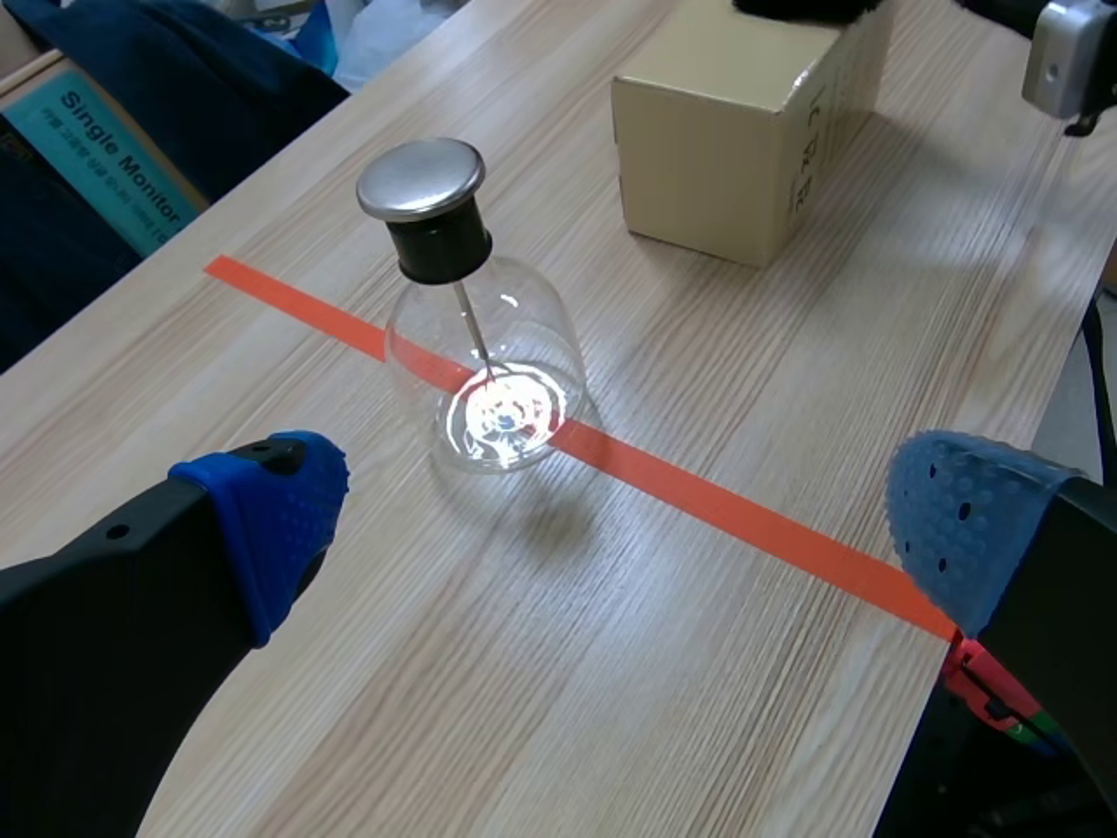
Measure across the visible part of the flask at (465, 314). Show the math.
Physical size: about 16.1 cm
Edges: (399, 148), (526, 465)
Size in the image = sqrt((526 - 399)^2 + (465 - 148)^2) = 341 px
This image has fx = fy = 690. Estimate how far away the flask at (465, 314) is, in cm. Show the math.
Distance from the camera = focal length * physical size / size in the image = 690 * 16.1 / 341 = 32.6 cm
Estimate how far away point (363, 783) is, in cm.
28.6
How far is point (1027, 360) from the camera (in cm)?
34.1
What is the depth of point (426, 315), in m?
0.298
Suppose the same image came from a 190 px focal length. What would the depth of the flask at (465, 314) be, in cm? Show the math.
Distance from the camera = focal length * physical size / size in the image = 190 * 16.1 / 341 = 9.0 cm
